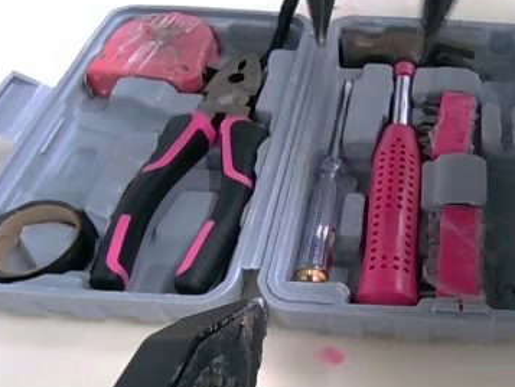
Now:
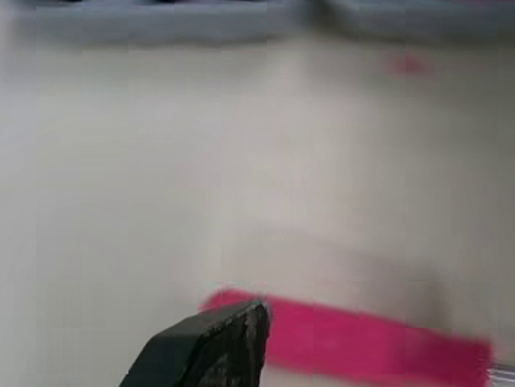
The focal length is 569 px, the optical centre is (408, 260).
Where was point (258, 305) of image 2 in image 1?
on the gripper
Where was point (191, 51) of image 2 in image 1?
[126, 334]
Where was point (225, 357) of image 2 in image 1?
on the gripper
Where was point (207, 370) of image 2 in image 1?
on the gripper
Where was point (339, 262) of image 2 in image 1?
out of view
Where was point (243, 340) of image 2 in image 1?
on the gripper
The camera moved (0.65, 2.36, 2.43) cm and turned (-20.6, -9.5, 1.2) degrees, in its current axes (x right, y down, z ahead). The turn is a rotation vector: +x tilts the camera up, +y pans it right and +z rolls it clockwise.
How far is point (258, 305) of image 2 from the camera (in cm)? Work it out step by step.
Match in image 1: it moves with the camera, so can't triangulate
Depth ≈ 9.9 cm
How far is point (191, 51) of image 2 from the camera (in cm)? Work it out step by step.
Match in image 1: (126, 334)
Lens distortion: small
With the camera's turn undone = (126, 334) rotated by (20.6, 9.5, -1.2) degrees = (232, 133)
Parallax in y = 133 − 51 = 82 px
Pixels from centre = 133 − 260 = -127 px
Depth = (focal length × move down − pixels from centre × move ahead) ÷ parallax = (569 × 2.36 − (-127) × 2.43) ÷ 82 = (1342.84 − (-308.61)) ÷ 82 = 1651.45 ÷ 82 = 20.1 cm
